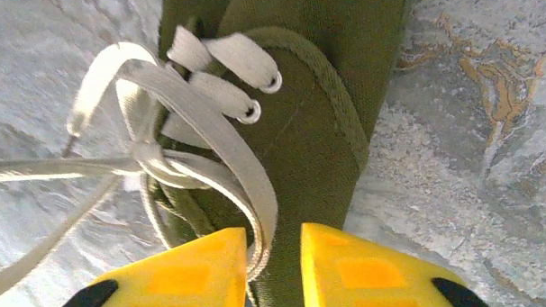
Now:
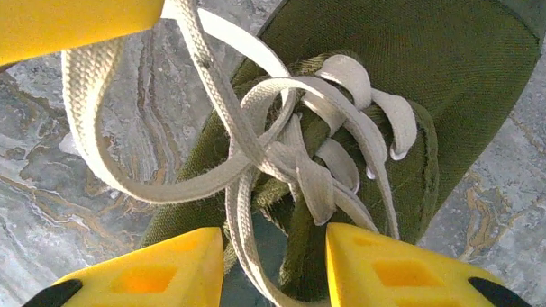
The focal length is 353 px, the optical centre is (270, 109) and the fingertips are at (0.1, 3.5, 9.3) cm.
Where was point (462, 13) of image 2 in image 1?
out of view
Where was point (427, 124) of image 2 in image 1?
[288, 40]
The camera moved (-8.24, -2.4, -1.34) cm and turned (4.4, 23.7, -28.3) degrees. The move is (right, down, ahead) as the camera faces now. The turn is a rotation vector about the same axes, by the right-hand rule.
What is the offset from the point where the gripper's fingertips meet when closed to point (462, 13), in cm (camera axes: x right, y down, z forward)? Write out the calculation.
Same point in image 1: out of view, so can't triangulate
Depth ~ 13.1 cm
Right of the camera = (x - centre x) * depth / focal length = (462 - 270) * 13.1 / 353 = 7.1 cm
Down from the camera = (y - centre y) * depth / focal length = (13 - 109) * 13.1 / 353 = -3.6 cm
From the fingertips = (right, down, depth) - fingertips = (7.1, -3.6, 13.1) - (0.1, 3.5, 9.3) = (7.0, -7.1, 3.8) cm
Is that point where the fingertips would close? no
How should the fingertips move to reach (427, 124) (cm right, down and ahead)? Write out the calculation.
Same point in image 1: (288, 40)
Lens distortion: small
Corrected for the turn = (288, 40) rotated by (-4.4, -23.7, 28.3) degrees = (169, 45)
Disparity in x = 169 - 427 = -258 px
Pixels from centre = 169 - 270 = -101 px
Depth = (focal length * move right - pixels from centre * move ahead) / disparity = (353 * (-8.24) - (-101) * (-1.34)) / (-258) = (-2908.72 - 135.34) / (-258) = -3044.06 / (-258) = 11.8 cm
Right of the camera = (x - centre x) * depth / focal length = (427 - 270) * 11.8 / 353 = 5.2 cm
Down from the camera = (y - centre y) * depth / focal length = (124 - 109) * 11.8 / 353 = 0.5 cm
From the fingertips = (right, down, depth) - fingertips = (5.2, 0.5, 11.8) - (0.1, 3.5, 9.3) = (5.1, -3.0, 2.5) cm
Is that point where the fingertips would close? no
